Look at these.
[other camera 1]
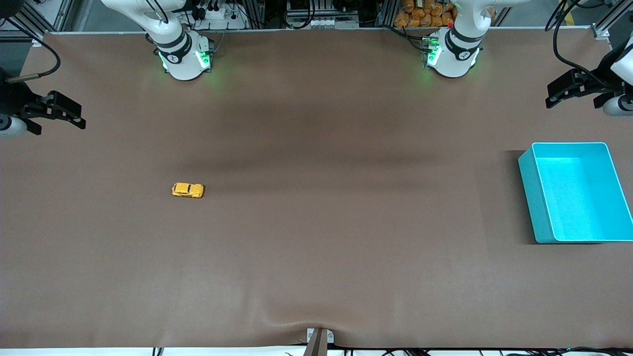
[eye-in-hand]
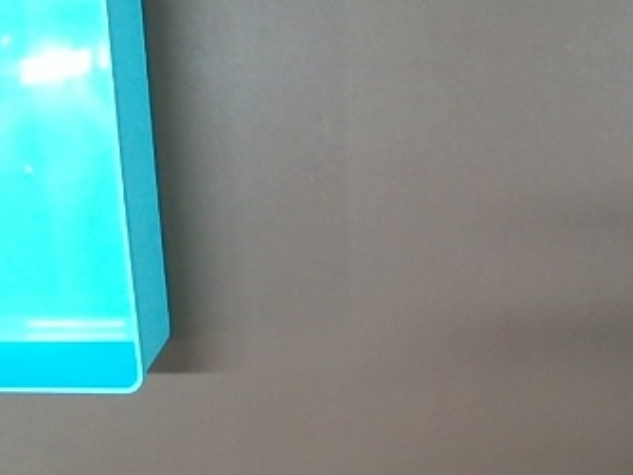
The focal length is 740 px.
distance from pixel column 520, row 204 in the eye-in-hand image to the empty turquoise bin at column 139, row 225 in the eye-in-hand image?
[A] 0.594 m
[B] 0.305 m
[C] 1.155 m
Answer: [B]
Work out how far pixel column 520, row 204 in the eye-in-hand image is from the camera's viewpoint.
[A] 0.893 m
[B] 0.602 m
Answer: [B]
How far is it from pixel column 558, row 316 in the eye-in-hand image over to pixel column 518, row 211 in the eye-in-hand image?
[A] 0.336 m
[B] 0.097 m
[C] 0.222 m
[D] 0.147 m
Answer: [B]
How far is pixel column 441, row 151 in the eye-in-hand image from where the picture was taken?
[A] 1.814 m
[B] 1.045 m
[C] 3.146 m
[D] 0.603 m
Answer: [D]
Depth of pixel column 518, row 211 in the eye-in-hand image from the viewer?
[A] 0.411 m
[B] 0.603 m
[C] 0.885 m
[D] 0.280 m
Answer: [B]
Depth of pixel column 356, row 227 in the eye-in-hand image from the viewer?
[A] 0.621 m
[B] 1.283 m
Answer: [A]
